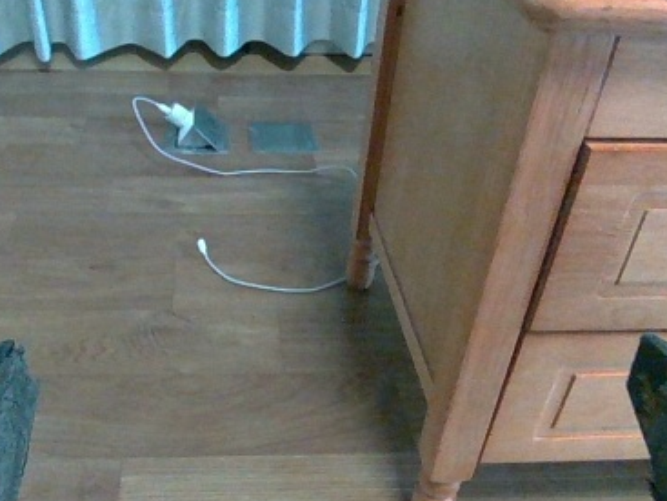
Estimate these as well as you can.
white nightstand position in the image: Not in frame.
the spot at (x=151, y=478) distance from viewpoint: 27.9 inches.
